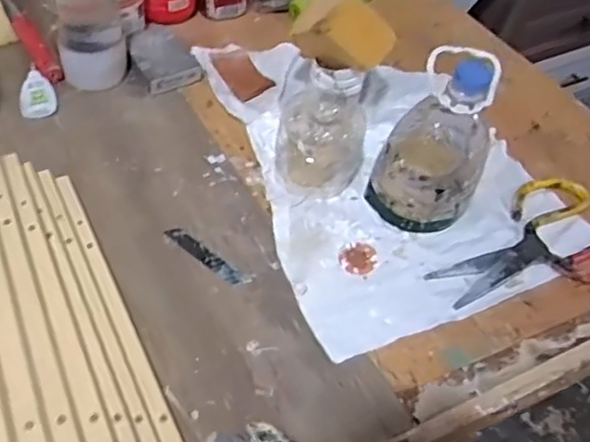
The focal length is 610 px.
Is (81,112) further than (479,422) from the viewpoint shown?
Yes

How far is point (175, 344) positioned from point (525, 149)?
517mm

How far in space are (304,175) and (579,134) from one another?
36.1cm

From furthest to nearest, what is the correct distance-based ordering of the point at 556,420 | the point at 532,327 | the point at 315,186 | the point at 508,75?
the point at 556,420 > the point at 508,75 > the point at 315,186 > the point at 532,327

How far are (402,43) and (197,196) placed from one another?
0.402 meters

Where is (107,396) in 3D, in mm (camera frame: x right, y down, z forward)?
(-142, 133, 435)

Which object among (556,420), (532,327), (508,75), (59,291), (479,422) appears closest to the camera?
(59,291)

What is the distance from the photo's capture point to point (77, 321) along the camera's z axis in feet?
1.542

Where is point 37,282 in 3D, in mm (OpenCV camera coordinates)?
(-210, 50, 468)

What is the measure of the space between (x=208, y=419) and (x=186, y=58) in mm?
475

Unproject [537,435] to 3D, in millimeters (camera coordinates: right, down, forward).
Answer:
(533, 484, 1418)

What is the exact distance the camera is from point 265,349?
0.537m

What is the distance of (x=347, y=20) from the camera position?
63.6cm

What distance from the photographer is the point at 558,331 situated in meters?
0.602

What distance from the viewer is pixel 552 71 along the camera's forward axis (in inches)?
67.31

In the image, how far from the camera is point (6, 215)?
49.5 cm

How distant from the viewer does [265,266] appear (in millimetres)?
597

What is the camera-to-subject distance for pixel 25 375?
0.397 meters

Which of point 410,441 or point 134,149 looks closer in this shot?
point 410,441

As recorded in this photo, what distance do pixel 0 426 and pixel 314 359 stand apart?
27.3cm

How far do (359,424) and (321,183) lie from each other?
266 millimetres

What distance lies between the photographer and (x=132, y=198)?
625 mm
